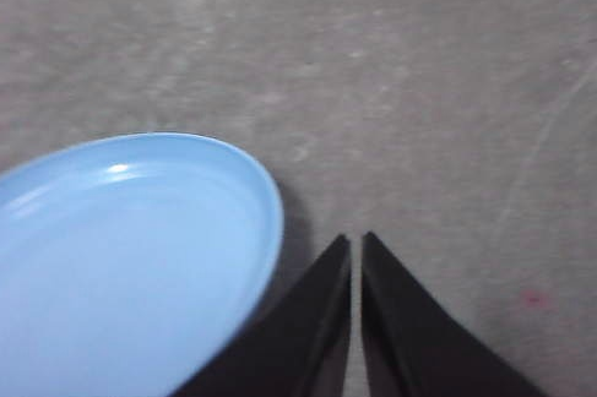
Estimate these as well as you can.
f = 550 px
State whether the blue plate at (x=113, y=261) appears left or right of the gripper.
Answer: left
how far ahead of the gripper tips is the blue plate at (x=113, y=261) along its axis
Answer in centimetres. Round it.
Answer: about 14 centimetres
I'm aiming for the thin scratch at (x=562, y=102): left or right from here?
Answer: right
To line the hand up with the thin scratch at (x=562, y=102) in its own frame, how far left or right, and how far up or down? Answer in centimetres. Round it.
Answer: right by 14 centimetres; down by 5 centimetres
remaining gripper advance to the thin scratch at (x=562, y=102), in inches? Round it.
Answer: about 10 inches
